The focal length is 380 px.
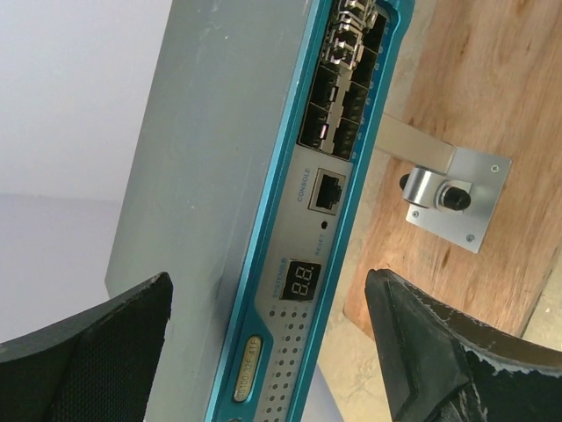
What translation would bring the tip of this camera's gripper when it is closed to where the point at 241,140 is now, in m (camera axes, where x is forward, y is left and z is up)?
(0.005, 0.014, 0.054)

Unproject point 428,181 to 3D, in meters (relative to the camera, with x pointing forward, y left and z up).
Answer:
(0.357, -0.142, 0.028)

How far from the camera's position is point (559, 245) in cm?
32.0

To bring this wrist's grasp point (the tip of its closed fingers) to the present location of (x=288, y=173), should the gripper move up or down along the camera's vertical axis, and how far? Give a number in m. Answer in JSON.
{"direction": "up", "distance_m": 0.038}

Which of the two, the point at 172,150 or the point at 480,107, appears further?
the point at 480,107

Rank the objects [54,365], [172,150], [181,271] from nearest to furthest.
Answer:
[54,365], [181,271], [172,150]

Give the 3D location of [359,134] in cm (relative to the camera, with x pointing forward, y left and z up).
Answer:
(14.4, -3.0, 3.0)

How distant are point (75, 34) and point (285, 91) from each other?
51.2 centimetres

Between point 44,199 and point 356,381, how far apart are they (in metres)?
0.59

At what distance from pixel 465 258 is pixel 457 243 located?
1.8 cm

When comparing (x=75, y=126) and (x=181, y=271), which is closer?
(x=181, y=271)

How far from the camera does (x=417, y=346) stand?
9.5cm

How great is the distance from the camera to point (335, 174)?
0.14 meters

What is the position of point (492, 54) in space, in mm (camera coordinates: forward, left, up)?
(375, -216, 160)

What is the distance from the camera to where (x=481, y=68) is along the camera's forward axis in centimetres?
38.4

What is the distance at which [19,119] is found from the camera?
1.836 ft

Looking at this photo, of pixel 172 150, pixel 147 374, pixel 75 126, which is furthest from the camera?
pixel 75 126

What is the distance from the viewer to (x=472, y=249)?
1.246 ft

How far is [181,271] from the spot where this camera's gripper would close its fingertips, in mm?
63

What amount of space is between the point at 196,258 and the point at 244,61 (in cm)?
9.2

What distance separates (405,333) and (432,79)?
40.8 centimetres

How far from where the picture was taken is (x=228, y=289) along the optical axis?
0.14m

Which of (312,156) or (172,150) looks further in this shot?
(172,150)

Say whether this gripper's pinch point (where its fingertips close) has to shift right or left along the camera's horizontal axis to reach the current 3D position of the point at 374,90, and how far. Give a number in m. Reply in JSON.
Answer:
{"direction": "right", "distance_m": 0.038}

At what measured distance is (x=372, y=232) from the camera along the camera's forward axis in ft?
1.67

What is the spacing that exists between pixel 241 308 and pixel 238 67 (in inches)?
4.35

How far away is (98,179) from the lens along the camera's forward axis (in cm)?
67.3
